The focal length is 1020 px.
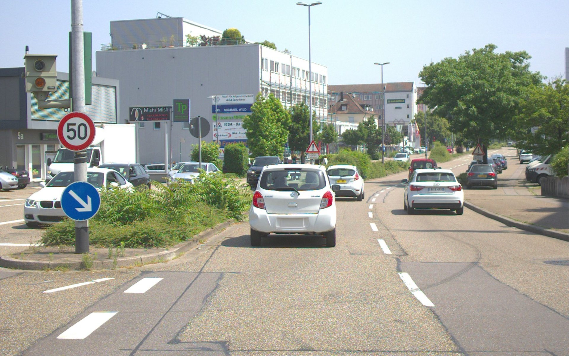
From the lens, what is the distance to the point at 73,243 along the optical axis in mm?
17072

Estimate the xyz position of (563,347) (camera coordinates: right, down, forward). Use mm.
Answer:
(2417, 1477, 8744)

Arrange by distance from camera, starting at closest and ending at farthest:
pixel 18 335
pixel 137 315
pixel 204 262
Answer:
1. pixel 18 335
2. pixel 137 315
3. pixel 204 262

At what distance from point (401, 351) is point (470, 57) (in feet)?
218

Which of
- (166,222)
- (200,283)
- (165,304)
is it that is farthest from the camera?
(166,222)

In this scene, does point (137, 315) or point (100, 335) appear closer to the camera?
point (100, 335)

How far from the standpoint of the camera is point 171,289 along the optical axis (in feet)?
40.9

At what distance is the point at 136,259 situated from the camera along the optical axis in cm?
1493

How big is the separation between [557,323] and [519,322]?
15.2 inches

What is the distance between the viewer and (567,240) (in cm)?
2107

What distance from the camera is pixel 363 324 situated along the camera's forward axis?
10009 millimetres

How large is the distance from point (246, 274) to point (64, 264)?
2575 mm

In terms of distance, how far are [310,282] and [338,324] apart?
3.60 m

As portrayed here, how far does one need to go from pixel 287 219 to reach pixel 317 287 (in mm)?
5189

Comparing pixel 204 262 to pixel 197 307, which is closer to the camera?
pixel 197 307

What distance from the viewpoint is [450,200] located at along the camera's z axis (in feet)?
99.1

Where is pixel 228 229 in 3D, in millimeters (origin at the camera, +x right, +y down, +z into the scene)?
(-1198, 1211, 22656)

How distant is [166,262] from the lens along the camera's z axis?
15.5 m

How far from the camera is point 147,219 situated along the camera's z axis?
19031 mm

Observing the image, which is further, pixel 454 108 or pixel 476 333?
pixel 454 108

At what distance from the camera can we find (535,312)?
35.6 ft

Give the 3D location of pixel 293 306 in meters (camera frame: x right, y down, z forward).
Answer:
(0.11, 1.43, 11.08)

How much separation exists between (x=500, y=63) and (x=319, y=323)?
189ft
